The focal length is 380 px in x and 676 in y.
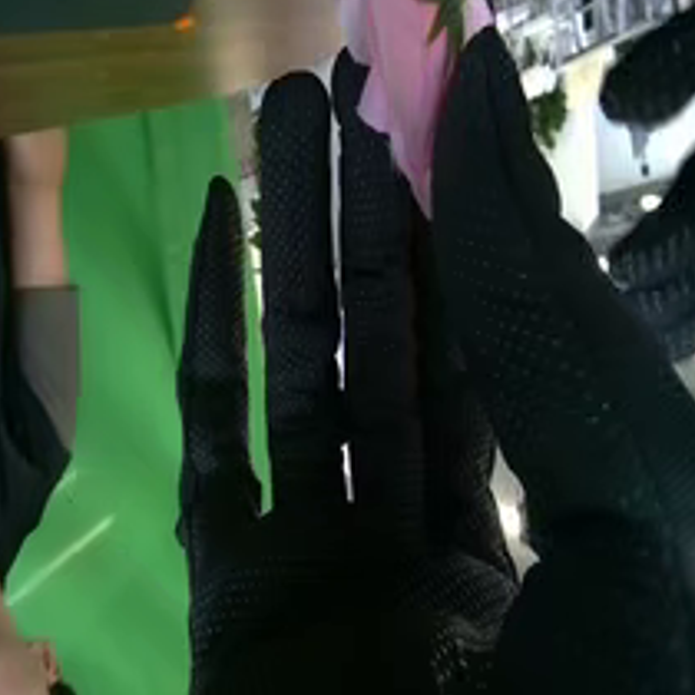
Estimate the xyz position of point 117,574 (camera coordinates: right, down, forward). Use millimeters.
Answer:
(-682, 378, 1096)

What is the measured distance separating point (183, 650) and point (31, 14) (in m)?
1.306

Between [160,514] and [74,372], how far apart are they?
585mm

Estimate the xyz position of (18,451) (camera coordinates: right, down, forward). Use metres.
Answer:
(-0.532, 0.095, 0.594)

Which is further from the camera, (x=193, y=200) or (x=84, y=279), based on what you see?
(x=193, y=200)

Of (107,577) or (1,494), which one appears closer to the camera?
(1,494)

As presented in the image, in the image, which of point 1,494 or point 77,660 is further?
point 77,660

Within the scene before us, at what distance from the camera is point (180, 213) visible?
120.6cm

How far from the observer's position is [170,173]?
1181mm

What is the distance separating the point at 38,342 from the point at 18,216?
0.118 m

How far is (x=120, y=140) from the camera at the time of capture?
107.5 cm

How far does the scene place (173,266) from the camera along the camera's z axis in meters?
1.191

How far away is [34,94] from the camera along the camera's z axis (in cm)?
26.3

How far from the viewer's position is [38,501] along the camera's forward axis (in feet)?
2.093

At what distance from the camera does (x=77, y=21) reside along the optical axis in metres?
0.221

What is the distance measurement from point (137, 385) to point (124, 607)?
1.236ft

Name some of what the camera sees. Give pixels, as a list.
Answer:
- pink flower [398, 81]

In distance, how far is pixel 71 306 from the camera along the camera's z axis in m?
0.664
